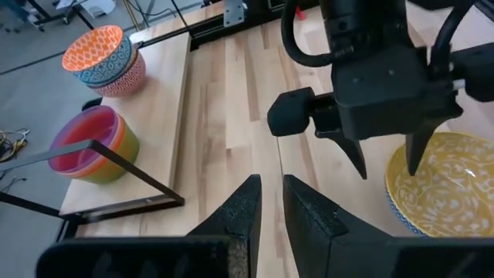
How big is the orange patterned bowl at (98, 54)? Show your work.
True size ≈ 10.6 cm
Edge pixels: (74, 74), (126, 37)
Apparent size = √((126 − 74)² + (74 − 37)²) = 64 px
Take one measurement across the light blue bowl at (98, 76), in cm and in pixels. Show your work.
True size ≈ 10.0 cm
Edge pixels: (84, 82), (131, 48)
Apparent size = √((131 − 84)² + (82 − 48)²) = 58 px
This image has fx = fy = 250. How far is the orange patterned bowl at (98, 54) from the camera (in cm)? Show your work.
Distance from the camera = focal length × true size ÷ apparent size = 250 × 10.6 ÷ 64 = 41.4 cm
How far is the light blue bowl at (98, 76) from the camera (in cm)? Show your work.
Distance from the camera = focal length × true size ÷ apparent size = 250 × 10.0 ÷ 58 = 43.1 cm
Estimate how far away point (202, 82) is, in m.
0.53
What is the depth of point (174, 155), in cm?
39.3
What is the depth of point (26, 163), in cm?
25.8
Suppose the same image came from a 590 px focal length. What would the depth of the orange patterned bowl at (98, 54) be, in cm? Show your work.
Distance from the camera = focal length × true size ÷ apparent size = 590 × 10.6 ÷ 64 = 97.7 cm
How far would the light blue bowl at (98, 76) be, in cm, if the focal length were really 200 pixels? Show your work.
Distance from the camera = focal length × true size ÷ apparent size = 200 × 10.0 ÷ 58 = 34.5 cm
